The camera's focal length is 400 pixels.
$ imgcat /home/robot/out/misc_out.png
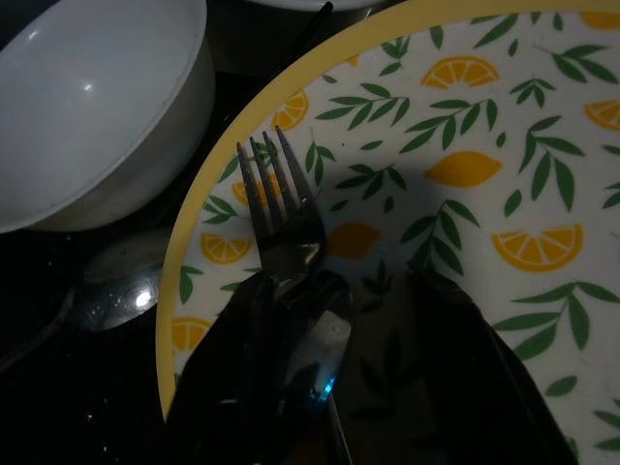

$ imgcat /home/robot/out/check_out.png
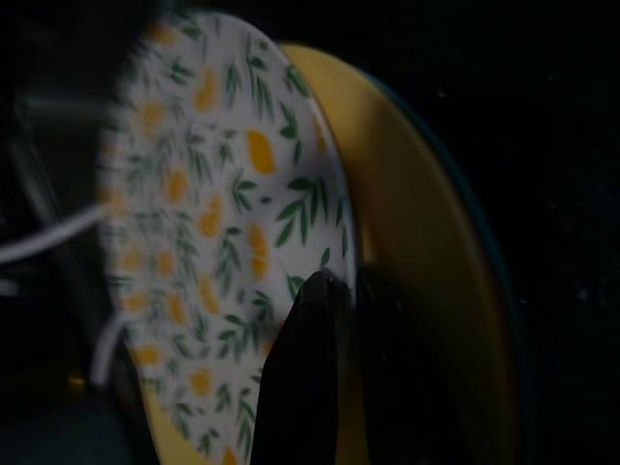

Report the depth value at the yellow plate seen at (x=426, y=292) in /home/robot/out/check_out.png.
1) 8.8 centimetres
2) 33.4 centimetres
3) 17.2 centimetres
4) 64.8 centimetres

1) 8.8 centimetres

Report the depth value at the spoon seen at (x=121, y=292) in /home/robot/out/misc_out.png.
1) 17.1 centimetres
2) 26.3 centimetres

1) 17.1 centimetres

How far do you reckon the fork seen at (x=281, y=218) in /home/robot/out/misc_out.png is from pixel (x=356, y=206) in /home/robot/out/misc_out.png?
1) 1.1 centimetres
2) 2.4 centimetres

2) 2.4 centimetres

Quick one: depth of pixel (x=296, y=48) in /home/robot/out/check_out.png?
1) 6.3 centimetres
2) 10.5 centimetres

2) 10.5 centimetres

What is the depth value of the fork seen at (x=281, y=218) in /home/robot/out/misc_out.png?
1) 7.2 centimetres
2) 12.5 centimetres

2) 12.5 centimetres

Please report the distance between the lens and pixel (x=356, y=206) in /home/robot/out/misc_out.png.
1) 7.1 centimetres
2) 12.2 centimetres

2) 12.2 centimetres

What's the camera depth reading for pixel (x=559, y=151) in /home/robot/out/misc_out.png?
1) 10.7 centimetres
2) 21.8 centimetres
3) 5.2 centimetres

1) 10.7 centimetres

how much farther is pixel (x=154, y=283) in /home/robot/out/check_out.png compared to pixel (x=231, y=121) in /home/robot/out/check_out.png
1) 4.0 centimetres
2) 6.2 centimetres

2) 6.2 centimetres

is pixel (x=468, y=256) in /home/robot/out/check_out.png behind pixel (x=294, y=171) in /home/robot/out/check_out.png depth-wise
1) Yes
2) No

2) No

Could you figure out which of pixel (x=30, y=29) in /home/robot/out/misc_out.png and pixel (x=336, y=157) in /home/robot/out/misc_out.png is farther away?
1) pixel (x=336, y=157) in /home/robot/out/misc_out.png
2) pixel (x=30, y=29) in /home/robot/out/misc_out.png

2) pixel (x=30, y=29) in /home/robot/out/misc_out.png

